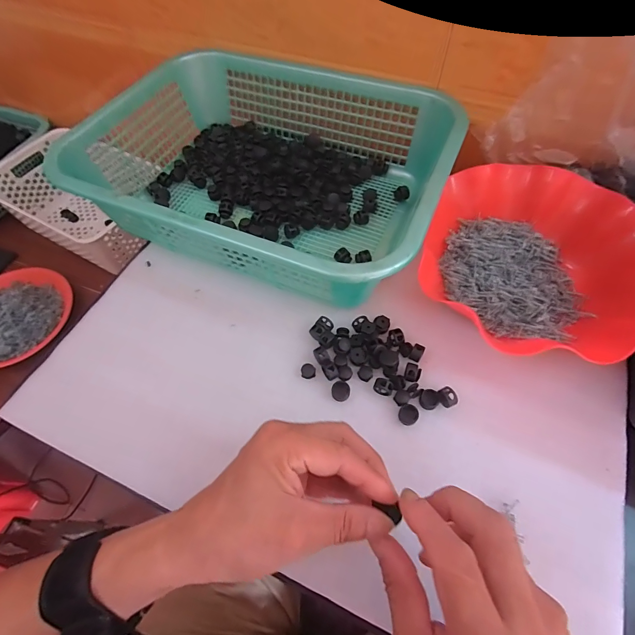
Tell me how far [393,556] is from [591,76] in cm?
42.3

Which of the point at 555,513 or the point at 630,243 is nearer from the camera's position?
the point at 555,513

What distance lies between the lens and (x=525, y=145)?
1.284ft

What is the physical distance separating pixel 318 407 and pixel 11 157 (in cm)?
82.2

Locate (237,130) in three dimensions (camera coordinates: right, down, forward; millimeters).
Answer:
(-118, -274, 538)

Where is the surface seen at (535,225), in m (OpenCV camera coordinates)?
(0.245, -0.103, 0.413)

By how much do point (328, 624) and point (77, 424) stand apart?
0.383 metres

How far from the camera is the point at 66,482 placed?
3.213ft

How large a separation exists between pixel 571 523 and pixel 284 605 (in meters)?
0.324

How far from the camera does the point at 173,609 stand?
35.2 centimetres

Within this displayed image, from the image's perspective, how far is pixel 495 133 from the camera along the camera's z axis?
0.409 m

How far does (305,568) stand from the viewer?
275 mm

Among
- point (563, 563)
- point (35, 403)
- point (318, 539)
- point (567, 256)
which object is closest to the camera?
point (318, 539)

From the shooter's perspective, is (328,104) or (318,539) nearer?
(318,539)

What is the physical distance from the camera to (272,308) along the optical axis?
387 millimetres

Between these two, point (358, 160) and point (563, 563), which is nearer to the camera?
point (563, 563)

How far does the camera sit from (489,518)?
190mm

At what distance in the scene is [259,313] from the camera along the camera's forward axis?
1.273 feet

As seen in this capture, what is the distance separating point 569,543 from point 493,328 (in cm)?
17.9

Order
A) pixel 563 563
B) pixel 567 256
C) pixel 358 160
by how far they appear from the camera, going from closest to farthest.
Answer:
pixel 563 563
pixel 567 256
pixel 358 160

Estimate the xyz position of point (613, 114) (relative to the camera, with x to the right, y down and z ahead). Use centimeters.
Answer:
(26.7, -18.3, 33.2)

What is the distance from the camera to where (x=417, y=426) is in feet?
1.054

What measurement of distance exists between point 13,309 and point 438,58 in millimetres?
728
